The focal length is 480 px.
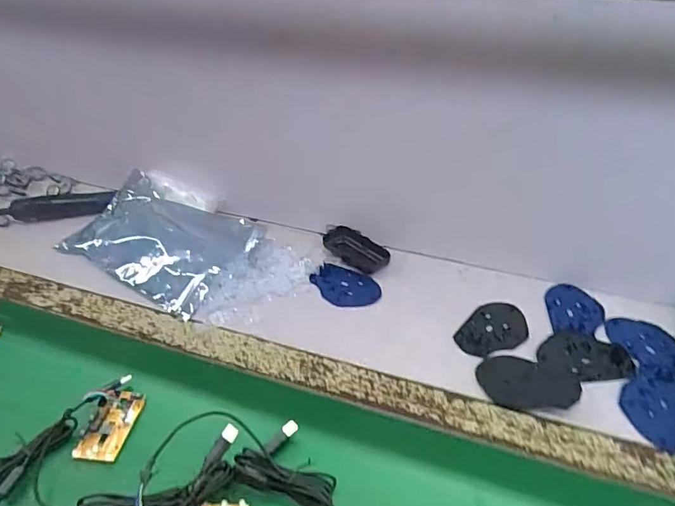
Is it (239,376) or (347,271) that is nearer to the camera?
(239,376)

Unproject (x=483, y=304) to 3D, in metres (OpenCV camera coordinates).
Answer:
(0.204, 0.071, 0.661)

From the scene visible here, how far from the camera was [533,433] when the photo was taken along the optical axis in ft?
1.64

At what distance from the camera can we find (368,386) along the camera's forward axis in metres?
0.56

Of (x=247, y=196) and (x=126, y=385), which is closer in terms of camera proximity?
(x=126, y=385)

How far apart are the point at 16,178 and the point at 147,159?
27.4 centimetres

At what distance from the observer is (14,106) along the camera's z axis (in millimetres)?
985

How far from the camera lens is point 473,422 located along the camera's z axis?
0.51m

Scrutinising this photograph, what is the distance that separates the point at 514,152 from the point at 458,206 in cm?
14.2

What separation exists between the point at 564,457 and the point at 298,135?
0.65 meters

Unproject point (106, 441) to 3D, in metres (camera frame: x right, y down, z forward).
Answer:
(-0.242, 0.198, 0.516)

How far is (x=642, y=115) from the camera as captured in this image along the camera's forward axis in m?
0.58

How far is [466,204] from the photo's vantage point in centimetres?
80.3

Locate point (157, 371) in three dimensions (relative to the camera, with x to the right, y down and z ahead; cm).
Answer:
(-21.7, 14.3, 58.9)

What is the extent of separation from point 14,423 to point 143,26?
0.63 meters

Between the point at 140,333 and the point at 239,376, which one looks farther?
the point at 140,333

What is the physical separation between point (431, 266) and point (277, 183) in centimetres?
40.1

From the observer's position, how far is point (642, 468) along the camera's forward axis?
1.519 feet

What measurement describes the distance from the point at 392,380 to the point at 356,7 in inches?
18.60

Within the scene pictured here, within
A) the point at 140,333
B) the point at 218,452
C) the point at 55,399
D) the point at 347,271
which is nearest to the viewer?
the point at 218,452

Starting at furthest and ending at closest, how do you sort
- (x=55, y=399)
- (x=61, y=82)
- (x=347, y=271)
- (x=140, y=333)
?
(x=61, y=82), (x=347, y=271), (x=140, y=333), (x=55, y=399)

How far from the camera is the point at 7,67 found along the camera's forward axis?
94.3 cm

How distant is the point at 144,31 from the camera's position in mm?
815
